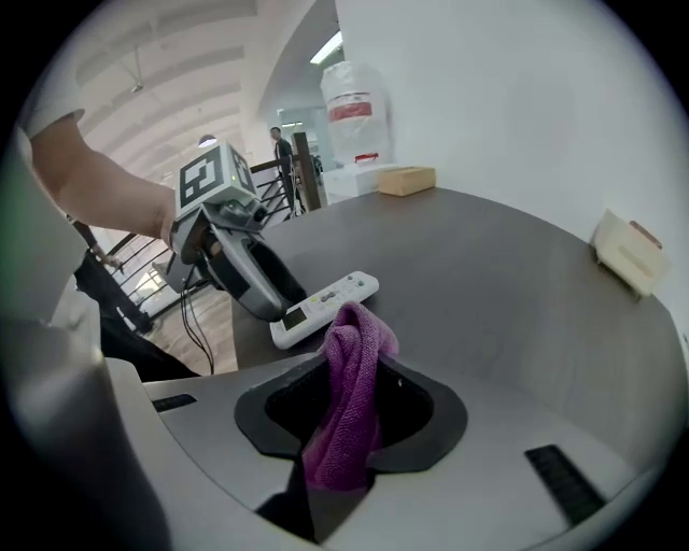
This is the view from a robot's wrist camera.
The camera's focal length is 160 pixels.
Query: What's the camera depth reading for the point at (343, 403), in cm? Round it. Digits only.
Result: 8
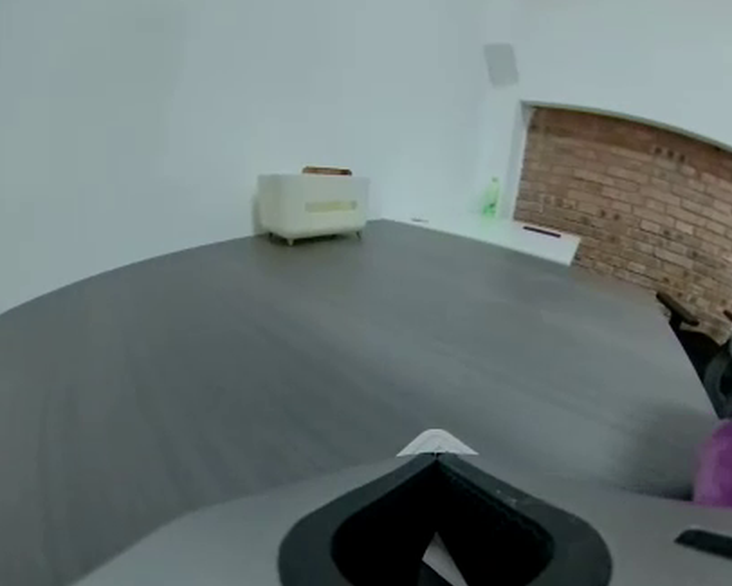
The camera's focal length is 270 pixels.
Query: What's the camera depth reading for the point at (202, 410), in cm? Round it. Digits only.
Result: 16
